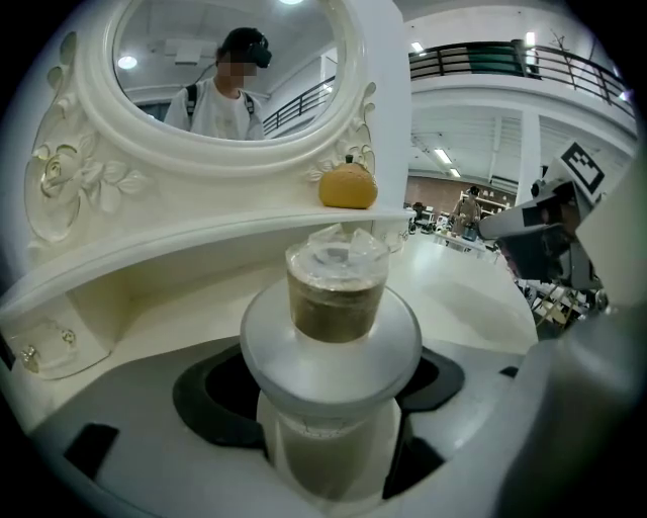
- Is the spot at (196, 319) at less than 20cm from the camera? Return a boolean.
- True
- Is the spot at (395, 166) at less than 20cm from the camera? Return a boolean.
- False
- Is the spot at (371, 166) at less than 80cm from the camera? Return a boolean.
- True
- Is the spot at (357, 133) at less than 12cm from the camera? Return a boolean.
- False
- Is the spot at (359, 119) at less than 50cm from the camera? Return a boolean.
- True
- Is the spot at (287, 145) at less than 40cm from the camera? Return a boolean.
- True
